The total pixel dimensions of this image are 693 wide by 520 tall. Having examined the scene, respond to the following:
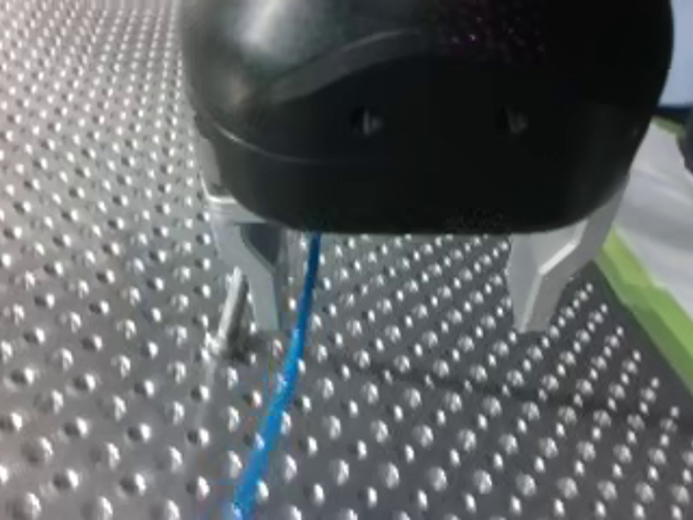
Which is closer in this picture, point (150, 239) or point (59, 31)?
point (150, 239)

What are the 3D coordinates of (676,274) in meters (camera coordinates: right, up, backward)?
(0.241, -0.010, -0.479)

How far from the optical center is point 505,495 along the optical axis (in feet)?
0.834

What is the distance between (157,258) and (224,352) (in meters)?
0.066

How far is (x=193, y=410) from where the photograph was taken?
23.9 centimetres

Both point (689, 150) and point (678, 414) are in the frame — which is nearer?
point (678, 414)

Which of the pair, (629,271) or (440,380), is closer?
(440,380)

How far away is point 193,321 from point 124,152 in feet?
0.441

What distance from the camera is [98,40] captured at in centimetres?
47.7

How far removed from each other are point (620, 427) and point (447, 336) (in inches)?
3.60

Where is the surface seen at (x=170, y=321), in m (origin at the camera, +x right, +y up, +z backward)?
(-0.073, -0.026, -0.272)

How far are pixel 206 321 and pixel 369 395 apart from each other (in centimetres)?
7.6

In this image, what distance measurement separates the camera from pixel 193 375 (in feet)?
0.827

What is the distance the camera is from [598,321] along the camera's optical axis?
38.5cm

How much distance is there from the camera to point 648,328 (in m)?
0.397

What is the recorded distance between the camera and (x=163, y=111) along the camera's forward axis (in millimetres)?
420

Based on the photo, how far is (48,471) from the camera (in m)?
0.203

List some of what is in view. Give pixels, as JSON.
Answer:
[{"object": "cable", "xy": [282, 380]}]
